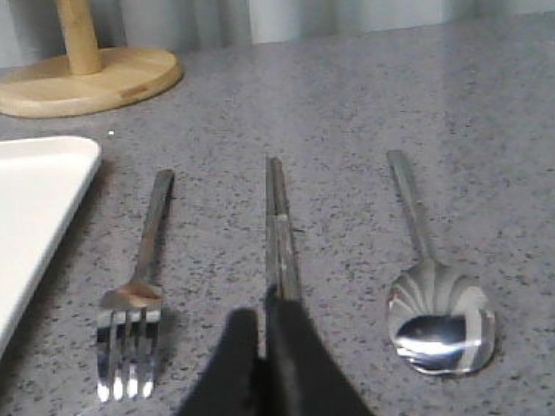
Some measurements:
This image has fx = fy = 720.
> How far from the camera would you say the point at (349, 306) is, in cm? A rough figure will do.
29 cm
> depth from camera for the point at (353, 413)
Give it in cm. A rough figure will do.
8 cm
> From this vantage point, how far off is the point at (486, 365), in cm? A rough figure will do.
25 cm
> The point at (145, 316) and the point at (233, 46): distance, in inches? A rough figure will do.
17 in
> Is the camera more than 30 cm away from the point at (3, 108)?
yes
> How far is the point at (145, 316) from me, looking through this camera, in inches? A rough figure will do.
10 in
